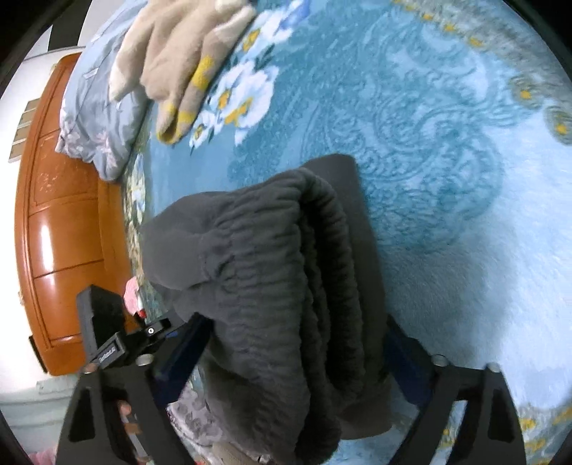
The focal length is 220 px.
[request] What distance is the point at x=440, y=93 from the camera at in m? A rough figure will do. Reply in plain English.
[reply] The photo places the point at x=440, y=93 at a depth of 0.07 m.
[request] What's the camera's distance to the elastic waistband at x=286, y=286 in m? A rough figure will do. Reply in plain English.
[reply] The elastic waistband at x=286, y=286 has a depth from the camera of 0.08 m.
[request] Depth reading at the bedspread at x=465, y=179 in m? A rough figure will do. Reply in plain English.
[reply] The photo places the bedspread at x=465, y=179 at a depth of 0.07 m.
